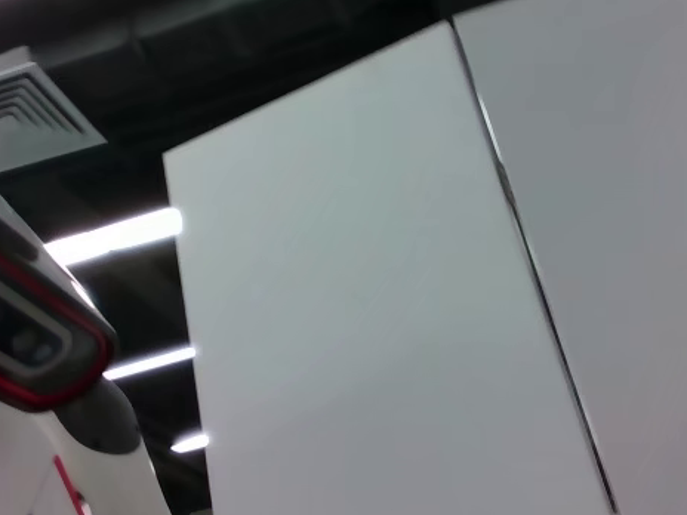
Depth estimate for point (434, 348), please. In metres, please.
0.898 metres.

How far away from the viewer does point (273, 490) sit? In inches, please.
35.5 inches.

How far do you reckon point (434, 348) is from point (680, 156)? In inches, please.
12.5 inches.

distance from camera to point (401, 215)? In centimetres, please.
96.3 centimetres.

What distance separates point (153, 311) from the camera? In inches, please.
178.3 inches.

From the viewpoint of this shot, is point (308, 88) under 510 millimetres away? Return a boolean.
False

